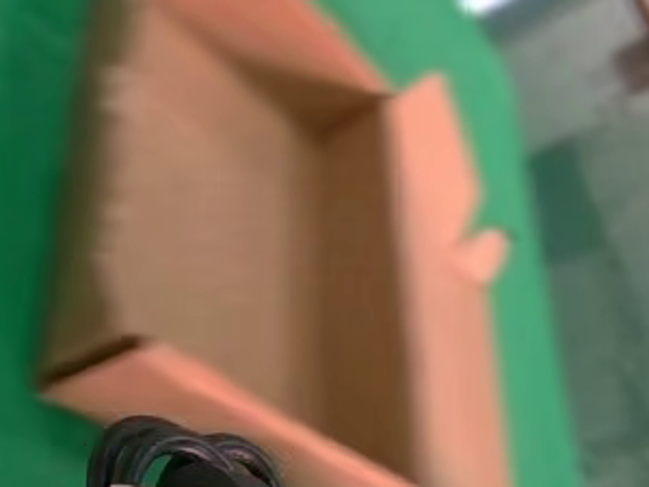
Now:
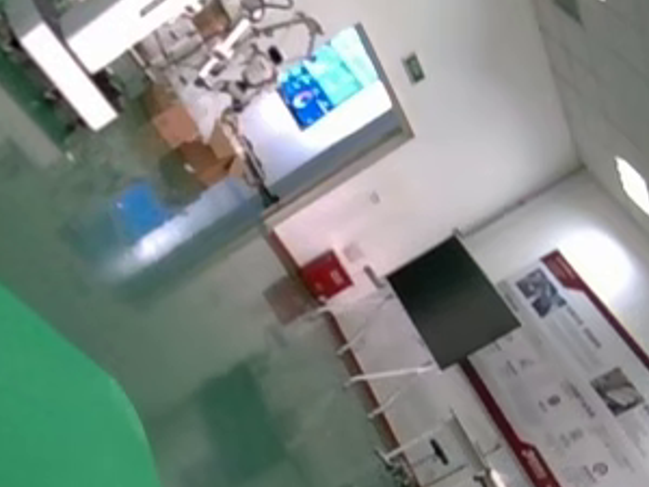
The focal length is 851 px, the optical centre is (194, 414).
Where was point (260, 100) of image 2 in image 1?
out of view
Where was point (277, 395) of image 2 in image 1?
[607, 172]
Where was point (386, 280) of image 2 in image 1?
out of view
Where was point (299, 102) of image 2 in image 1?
out of view
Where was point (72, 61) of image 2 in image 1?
out of view
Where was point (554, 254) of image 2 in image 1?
out of view
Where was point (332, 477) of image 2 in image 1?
out of view
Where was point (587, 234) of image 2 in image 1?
out of view
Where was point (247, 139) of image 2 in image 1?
out of view
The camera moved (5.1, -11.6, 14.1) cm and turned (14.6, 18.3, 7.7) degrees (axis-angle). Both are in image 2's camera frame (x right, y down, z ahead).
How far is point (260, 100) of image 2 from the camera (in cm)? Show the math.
Same point in image 1: out of view, so can't triangulate
Depth by eye ≈ 633.8 cm
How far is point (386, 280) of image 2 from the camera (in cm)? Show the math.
Same point in image 1: out of view, so can't triangulate
Depth by eye ≈ 644.9 cm
